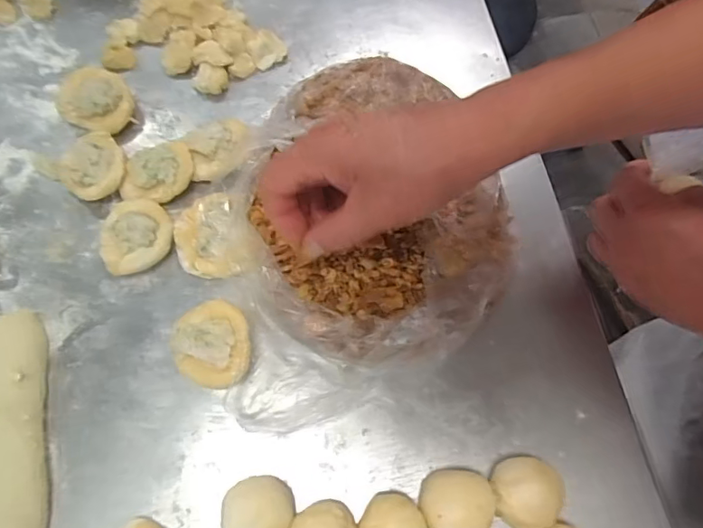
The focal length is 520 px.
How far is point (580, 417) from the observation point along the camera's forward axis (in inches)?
14.22

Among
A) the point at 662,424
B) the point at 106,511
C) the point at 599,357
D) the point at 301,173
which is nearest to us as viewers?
the point at 301,173

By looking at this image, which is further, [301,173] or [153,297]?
[153,297]

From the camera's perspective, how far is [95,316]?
381 mm

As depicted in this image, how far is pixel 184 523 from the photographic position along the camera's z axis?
0.333 m

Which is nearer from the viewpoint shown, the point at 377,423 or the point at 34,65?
the point at 377,423

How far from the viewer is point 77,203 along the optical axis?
0.415m

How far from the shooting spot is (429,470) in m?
0.348

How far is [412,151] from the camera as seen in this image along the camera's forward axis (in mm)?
267

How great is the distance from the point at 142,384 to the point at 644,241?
0.344m

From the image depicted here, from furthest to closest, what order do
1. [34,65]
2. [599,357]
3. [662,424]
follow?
[662,424] > [34,65] > [599,357]

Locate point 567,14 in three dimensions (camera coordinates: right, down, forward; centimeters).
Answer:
(69.0, -80.0, 165.7)

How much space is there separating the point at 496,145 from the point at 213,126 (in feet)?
0.794

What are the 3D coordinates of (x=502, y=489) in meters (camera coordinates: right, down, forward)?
(0.093, 0.138, 0.317)

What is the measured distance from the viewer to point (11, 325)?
359 mm

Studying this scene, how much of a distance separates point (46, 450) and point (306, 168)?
260 mm

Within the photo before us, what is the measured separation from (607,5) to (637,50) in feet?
5.796

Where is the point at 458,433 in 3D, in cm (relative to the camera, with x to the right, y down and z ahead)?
(7.4, 11.7, 35.9)

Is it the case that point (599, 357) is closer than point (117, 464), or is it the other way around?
point (117, 464)

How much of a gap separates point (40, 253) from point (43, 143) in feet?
0.337

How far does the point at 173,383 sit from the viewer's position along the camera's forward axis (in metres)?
0.366

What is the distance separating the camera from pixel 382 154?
0.886 ft

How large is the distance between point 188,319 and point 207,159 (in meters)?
0.131
